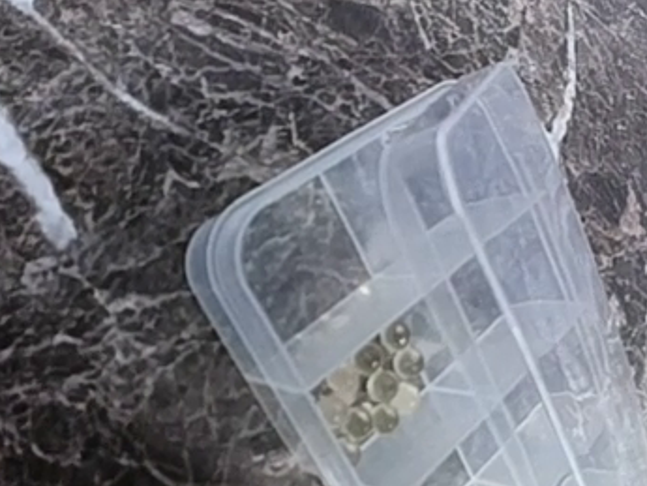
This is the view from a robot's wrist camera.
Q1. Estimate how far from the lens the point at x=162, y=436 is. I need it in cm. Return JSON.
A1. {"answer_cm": 9.5}

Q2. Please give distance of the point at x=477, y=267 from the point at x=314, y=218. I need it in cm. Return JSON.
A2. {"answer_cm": 3.2}

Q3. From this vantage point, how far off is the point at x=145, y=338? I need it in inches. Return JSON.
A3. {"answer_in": 3.7}

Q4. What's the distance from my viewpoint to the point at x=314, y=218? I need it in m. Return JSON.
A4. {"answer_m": 0.101}

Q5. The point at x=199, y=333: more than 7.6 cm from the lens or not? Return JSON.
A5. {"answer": true}

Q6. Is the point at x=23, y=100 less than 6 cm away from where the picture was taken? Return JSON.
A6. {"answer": false}

